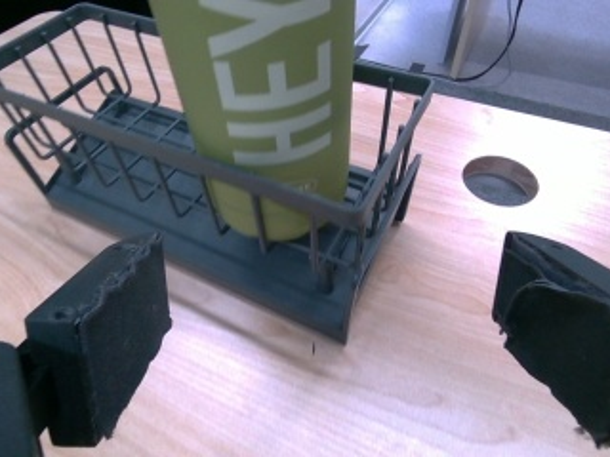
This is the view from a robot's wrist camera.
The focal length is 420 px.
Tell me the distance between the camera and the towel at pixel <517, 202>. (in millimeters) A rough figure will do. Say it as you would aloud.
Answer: no towel visible
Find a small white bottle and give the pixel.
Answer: small white bottle not visible
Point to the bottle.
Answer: <265, 105>
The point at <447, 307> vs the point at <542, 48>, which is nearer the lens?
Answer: the point at <447, 307>
